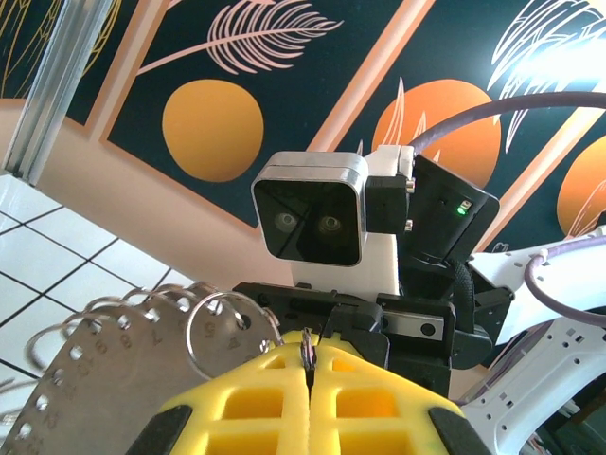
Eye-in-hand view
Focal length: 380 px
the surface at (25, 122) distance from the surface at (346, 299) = 69 cm
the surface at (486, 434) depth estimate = 44 cm
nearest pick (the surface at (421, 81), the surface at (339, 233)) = the surface at (339, 233)
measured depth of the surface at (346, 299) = 17 cm
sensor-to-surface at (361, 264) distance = 17 cm
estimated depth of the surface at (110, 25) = 60 cm
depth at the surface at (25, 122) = 62 cm
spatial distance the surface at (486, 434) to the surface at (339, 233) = 43 cm
